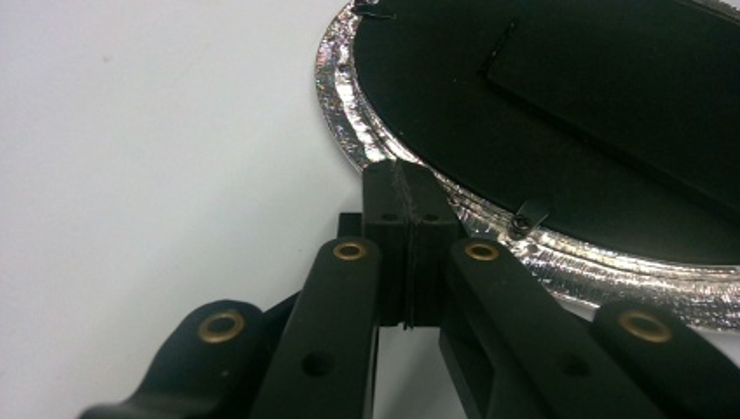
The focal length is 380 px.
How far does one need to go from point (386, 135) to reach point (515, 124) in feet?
0.129

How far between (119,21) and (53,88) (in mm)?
41

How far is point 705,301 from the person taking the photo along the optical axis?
85mm

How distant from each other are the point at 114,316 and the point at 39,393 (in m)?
0.025

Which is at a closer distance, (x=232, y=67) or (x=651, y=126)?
(x=651, y=126)

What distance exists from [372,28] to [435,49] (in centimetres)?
2.7

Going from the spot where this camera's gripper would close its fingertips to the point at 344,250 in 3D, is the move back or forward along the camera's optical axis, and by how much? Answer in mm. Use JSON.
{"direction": "back", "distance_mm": 34}

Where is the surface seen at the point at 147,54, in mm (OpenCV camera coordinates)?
(-92, -64, 154)

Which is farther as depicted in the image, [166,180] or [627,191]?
[166,180]

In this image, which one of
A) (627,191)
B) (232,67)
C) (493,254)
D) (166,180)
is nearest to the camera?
(493,254)

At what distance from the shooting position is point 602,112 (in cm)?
11.4

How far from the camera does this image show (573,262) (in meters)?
0.091

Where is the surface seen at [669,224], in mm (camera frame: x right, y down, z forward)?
(75, 4, 94)

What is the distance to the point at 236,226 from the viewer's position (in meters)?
0.117

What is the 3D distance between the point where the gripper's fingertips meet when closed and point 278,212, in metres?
0.035

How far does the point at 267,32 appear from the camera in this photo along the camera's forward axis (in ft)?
0.508

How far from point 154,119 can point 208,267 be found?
0.214 feet

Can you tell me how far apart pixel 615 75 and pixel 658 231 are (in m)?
0.057

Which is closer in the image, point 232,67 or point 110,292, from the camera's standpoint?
point 110,292

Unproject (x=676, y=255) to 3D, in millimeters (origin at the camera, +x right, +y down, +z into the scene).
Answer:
(74, 11, 90)

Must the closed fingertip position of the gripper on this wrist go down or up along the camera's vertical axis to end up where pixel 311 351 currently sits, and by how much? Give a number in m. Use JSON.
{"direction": "down", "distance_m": 0.025}

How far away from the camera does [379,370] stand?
3.78 inches

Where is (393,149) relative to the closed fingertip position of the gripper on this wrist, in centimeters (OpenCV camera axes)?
(0.2, -1.3, 0.3)

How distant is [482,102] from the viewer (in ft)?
0.395

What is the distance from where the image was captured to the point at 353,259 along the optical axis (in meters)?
0.071

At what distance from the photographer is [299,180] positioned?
0.401 ft

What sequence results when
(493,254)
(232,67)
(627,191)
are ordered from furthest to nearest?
(232,67)
(627,191)
(493,254)
